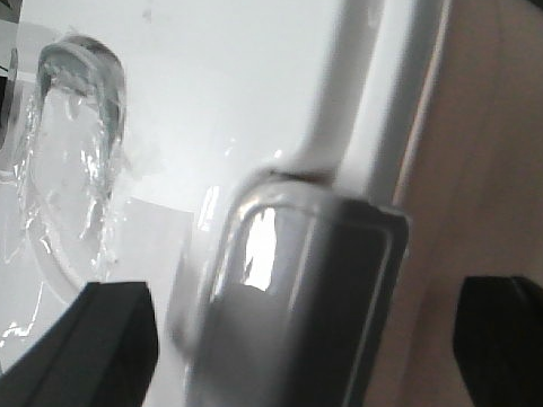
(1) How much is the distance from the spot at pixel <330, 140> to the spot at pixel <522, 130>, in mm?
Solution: Around 52 mm, point to point.
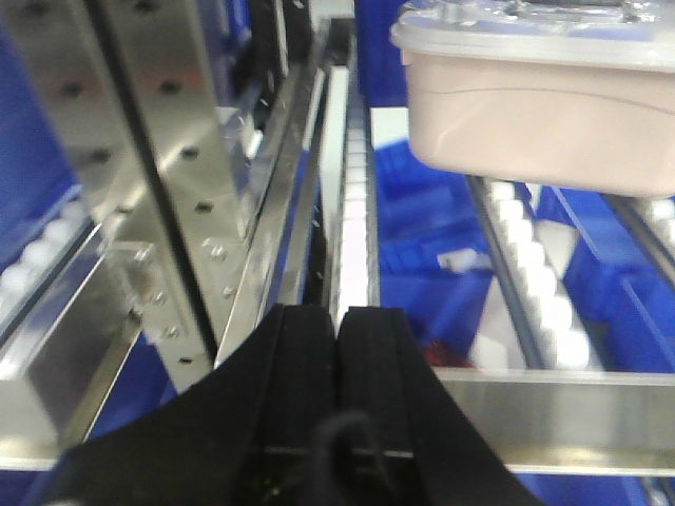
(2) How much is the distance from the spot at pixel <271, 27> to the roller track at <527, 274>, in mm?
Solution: Around 678 mm, point to point.
